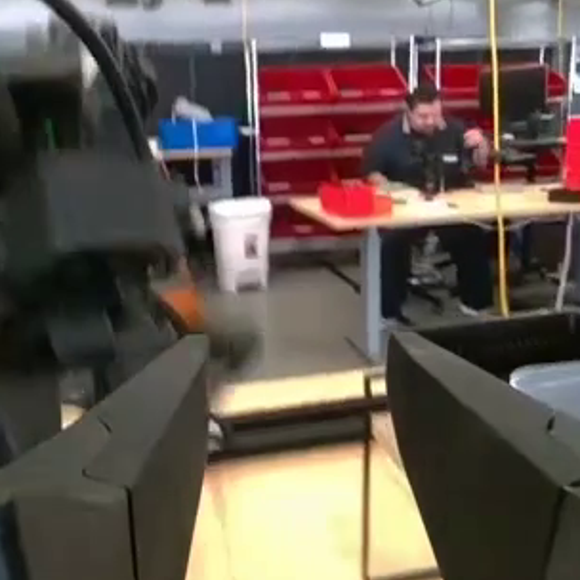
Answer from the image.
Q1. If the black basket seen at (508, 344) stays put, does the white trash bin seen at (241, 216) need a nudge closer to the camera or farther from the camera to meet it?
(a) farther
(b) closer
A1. (b) closer

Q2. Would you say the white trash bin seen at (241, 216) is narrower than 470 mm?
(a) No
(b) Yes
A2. (b) Yes

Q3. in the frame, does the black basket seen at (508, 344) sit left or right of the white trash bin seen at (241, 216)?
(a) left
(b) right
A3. (b) right

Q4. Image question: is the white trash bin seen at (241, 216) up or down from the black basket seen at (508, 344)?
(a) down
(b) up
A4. (b) up

